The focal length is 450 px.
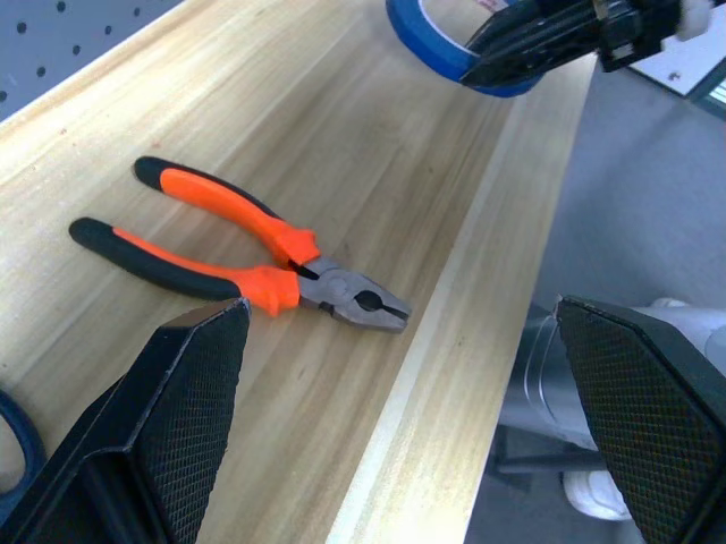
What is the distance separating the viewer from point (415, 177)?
0.29 metres

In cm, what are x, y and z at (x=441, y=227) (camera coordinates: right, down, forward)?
(5.0, -2.8, 27.7)

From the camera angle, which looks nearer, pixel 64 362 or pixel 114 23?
pixel 64 362

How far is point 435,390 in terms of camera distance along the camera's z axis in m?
0.23

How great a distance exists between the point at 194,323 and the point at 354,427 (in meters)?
0.15

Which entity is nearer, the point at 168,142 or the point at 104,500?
the point at 104,500

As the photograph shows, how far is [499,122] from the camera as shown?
0.34 m

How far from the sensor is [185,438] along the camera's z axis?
6.8 centimetres

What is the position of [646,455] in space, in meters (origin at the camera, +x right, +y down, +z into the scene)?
(0.046, 0.030, 0.071)

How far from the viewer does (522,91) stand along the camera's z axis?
0.938 feet

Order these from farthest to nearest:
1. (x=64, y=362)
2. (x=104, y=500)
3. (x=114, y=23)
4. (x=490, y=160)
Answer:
1. (x=490, y=160)
2. (x=114, y=23)
3. (x=64, y=362)
4. (x=104, y=500)

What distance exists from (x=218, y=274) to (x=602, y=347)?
0.16 meters

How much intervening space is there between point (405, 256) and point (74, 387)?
0.17 m

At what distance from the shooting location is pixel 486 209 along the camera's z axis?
0.29m

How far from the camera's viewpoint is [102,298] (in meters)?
0.20

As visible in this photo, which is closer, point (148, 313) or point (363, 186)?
point (148, 313)

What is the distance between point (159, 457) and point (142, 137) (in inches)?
9.13

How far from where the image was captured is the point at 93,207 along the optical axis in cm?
22.2

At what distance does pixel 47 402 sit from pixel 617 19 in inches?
12.24

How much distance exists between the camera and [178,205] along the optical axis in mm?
235

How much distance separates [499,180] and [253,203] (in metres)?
0.17

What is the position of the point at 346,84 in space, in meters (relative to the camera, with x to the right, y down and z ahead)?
(-0.010, -0.132, 0.314)

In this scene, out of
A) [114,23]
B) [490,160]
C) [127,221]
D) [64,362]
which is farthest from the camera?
[490,160]
